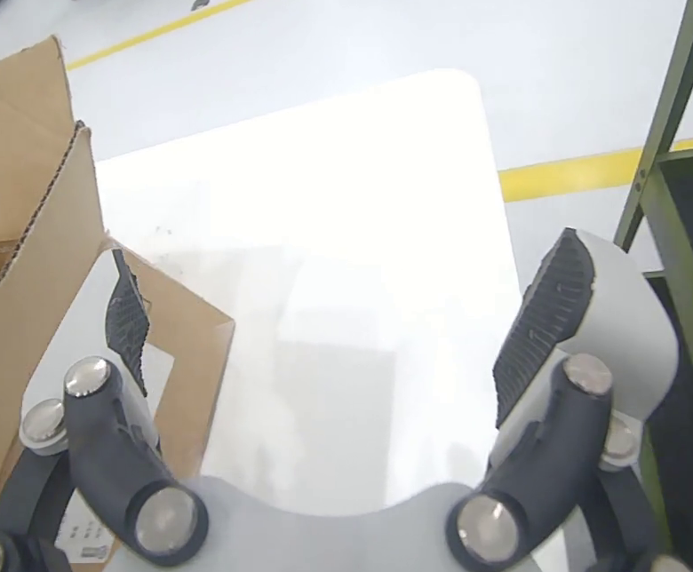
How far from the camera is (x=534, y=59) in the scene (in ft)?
4.00

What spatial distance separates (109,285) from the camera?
0.331 ft

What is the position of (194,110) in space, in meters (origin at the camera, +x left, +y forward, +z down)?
(0.652, 1.691, -0.729)

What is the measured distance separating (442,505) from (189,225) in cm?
46.8

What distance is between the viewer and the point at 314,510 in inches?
12.20

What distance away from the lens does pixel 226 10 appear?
200.2 centimetres

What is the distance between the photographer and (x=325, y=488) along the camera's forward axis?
1.030 feet

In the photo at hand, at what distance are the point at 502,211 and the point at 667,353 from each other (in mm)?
293

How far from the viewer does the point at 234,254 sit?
436 mm

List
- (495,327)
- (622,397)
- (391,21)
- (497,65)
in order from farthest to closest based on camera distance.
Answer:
1. (391,21)
2. (497,65)
3. (495,327)
4. (622,397)

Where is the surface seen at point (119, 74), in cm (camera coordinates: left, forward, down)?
(121.4, 207.8, -110.9)

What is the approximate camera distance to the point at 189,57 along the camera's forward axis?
1.91 m

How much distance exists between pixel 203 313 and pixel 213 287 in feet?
0.26

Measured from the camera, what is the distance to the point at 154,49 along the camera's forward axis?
2.07m

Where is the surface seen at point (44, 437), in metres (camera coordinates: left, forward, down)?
(0.056, 0.079, 0.028)

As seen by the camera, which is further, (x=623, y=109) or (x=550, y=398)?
(x=623, y=109)

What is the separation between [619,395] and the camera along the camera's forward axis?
0.08m

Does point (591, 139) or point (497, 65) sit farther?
point (497, 65)

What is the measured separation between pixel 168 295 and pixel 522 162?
3.329 ft

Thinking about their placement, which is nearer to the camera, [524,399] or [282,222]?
[524,399]

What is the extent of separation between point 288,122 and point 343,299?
0.833 feet

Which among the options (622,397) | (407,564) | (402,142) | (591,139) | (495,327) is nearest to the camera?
(407,564)

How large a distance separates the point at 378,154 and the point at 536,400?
1.238ft
